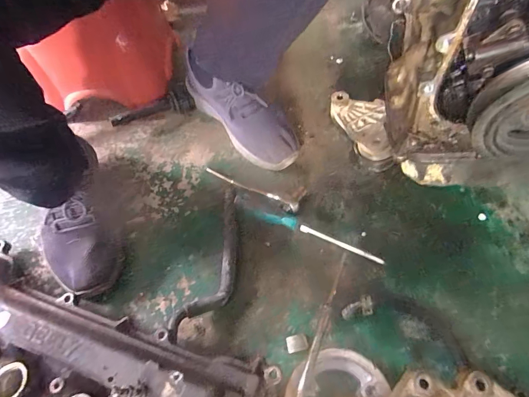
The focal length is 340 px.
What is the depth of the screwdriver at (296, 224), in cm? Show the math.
Edges: (235, 197), (381, 264)
Real span across the view ≈ 23.4 cm
Span in the image = √((381 − 235)² + (264 − 197)²) = 161 px
Depth = focal length × real span / span in the image = 340 × 23.4 / 161 = 49.4 cm
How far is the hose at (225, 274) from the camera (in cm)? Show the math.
Edges: (235, 191), (170, 342)
Real span across the view ≈ 23.1 cm
Span in the image = √((235 − 170)² + (342 − 191)²) = 164 px
Depth = focal length × real span / span in the image = 340 × 23.1 / 164 = 47.9 cm
